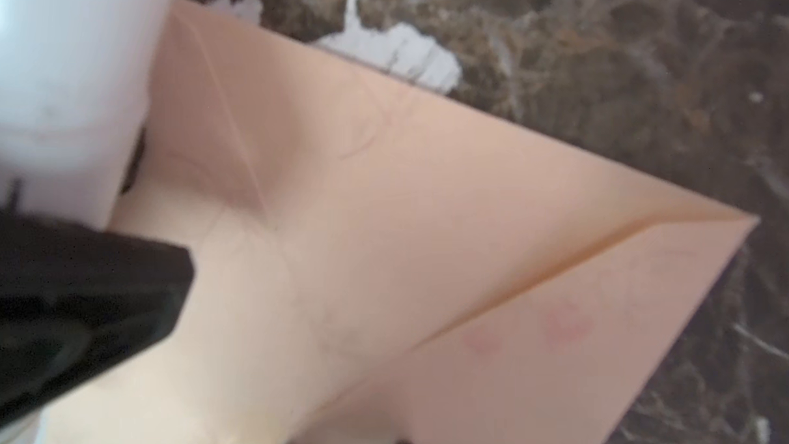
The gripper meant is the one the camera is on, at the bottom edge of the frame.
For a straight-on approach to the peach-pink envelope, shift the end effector 2 cm to the right and 3 cm up.
